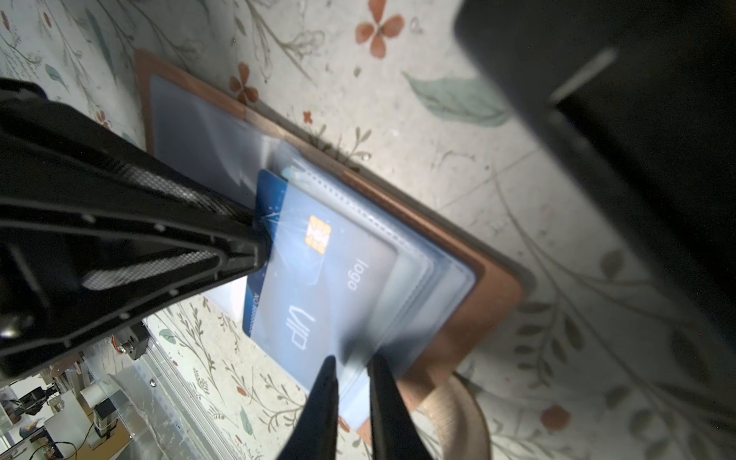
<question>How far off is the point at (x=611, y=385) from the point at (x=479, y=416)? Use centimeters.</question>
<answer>Looks like 3.8 centimeters.</answer>
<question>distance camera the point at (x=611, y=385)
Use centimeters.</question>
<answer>Close to 6.5 centimeters.</answer>
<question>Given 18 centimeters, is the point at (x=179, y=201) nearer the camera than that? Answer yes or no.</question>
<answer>yes</answer>
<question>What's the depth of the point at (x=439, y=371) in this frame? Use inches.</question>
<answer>Approximately 3.3 inches.</answer>
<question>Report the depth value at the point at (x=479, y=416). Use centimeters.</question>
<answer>It's about 8.5 centimeters away.</answer>
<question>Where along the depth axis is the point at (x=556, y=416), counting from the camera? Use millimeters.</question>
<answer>Close to 75 millimeters.</answer>
